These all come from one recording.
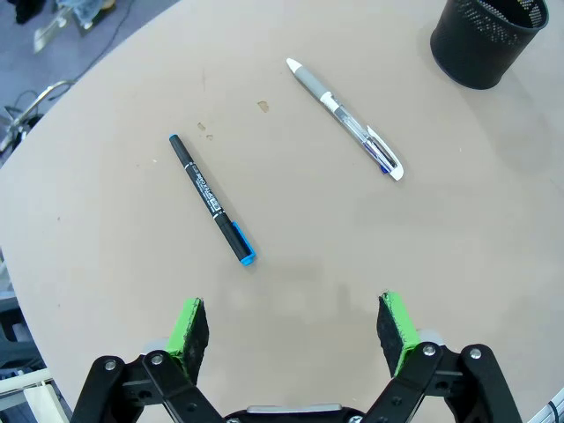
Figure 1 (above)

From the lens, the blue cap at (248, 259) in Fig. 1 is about 24.5 centimetres away.
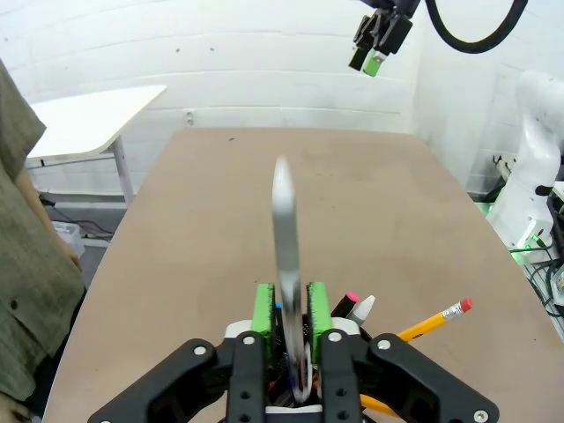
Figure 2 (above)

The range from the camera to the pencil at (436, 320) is 15.9 centimetres.
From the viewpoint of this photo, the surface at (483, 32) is 125.6 centimetres away.
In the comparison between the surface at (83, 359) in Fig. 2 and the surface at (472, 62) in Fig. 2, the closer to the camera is the surface at (83, 359) in Fig. 2.
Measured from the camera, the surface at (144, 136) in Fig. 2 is 168.6 centimetres away.
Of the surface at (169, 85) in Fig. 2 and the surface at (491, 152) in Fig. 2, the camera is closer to the surface at (169, 85) in Fig. 2.
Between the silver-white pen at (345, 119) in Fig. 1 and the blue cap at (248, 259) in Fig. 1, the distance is 13.8 centimetres.
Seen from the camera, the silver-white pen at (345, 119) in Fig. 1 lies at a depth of 25.1 centimetres.
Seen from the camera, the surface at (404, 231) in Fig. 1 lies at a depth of 23.8 centimetres.
